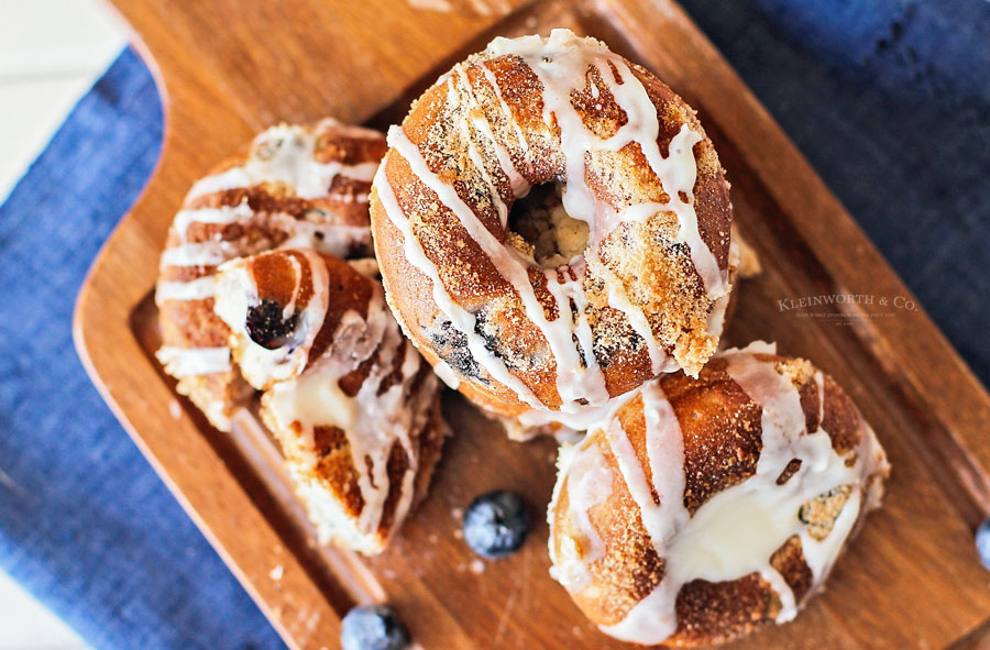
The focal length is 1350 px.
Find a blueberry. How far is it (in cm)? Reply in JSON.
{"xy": [496, 524], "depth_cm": 28.4}
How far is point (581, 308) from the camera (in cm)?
22.9
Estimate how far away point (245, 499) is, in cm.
29.7
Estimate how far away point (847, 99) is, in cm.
30.8
